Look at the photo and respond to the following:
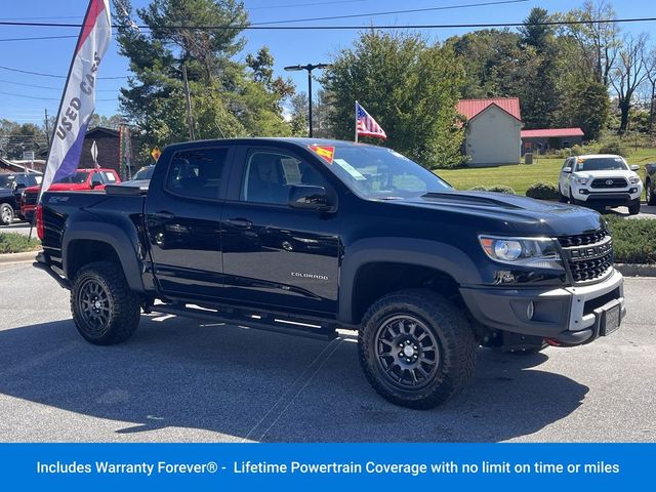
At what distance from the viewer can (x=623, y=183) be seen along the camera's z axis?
702 inches

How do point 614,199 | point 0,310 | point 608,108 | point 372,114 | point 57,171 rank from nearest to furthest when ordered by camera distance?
point 0,310
point 57,171
point 614,199
point 372,114
point 608,108

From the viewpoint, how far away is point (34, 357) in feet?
20.8

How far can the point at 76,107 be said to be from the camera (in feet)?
39.4

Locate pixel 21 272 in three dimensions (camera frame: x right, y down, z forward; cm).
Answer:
(-547, 47, 1173)

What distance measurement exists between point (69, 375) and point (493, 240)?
3800 mm

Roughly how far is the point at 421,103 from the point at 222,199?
28.1m

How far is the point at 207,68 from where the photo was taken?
4741 centimetres

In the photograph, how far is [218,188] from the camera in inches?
226

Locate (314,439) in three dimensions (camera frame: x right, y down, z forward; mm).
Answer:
(-90, 1252, 4266)

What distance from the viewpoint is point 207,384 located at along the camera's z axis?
213 inches

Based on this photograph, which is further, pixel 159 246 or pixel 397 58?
pixel 397 58

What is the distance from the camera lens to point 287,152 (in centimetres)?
541

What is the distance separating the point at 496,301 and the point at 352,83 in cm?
3076

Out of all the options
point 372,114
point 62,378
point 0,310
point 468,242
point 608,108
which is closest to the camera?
point 468,242

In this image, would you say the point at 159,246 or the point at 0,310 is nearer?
the point at 159,246

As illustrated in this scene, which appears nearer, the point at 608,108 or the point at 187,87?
the point at 187,87

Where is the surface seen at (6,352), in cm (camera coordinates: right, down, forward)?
(-320, 106, 655)

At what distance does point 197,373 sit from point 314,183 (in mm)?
1973

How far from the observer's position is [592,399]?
494 centimetres

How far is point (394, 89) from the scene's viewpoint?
32812 mm

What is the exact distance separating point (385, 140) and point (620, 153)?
103ft

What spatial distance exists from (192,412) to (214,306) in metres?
1.25
